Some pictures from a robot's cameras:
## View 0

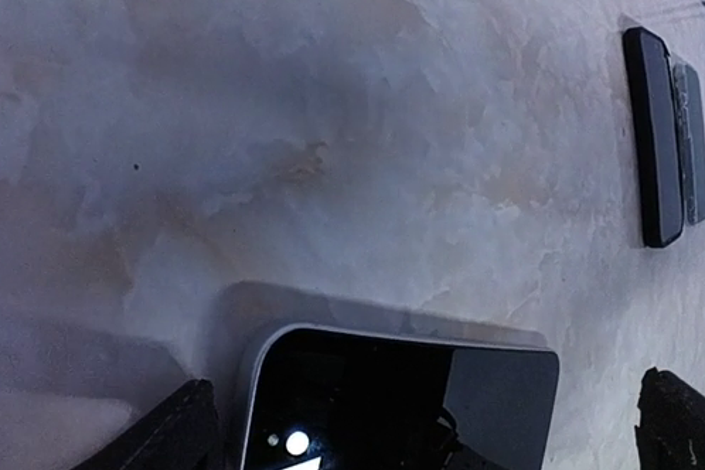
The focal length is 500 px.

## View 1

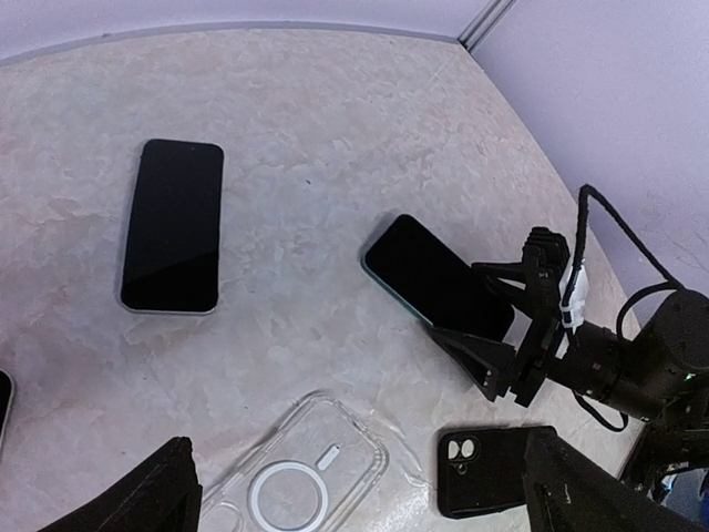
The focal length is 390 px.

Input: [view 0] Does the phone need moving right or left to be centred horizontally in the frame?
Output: left
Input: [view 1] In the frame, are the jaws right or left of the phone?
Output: right
